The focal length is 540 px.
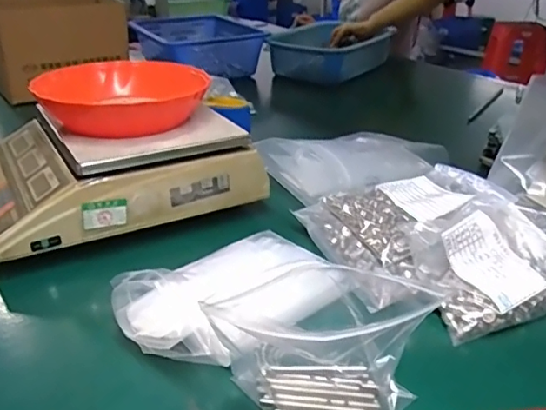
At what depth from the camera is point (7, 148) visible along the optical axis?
0.71 metres

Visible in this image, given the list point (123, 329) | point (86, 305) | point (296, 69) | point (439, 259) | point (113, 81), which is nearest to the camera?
point (123, 329)

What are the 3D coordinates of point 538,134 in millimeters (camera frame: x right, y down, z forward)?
(324, -86, 662)

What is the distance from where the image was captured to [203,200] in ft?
2.15

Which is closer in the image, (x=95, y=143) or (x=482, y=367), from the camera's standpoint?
(x=482, y=367)

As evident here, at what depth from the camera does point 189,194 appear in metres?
0.64

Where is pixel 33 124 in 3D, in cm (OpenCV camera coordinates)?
(-31.9, -10.7, 72.4)

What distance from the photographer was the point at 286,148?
791 mm

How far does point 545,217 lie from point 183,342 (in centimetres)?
42.3

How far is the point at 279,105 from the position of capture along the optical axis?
54.03 inches

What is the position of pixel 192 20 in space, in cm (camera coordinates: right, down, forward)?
(-21.1, -48.5, 142.7)

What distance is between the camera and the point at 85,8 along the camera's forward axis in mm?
1044

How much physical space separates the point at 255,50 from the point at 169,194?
79.6 centimetres

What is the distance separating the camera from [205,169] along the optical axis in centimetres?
63.4

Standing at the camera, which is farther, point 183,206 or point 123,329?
point 183,206

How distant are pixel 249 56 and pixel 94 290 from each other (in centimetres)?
88.1

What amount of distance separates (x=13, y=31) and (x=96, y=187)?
0.64m

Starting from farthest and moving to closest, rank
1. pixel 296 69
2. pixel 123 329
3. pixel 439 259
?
pixel 296 69
pixel 439 259
pixel 123 329

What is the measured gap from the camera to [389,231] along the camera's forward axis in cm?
56.2

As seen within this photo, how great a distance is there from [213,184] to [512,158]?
1.181 ft

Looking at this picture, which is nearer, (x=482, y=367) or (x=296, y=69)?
(x=482, y=367)

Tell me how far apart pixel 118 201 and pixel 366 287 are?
0.28 metres

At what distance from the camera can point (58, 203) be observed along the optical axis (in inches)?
22.28
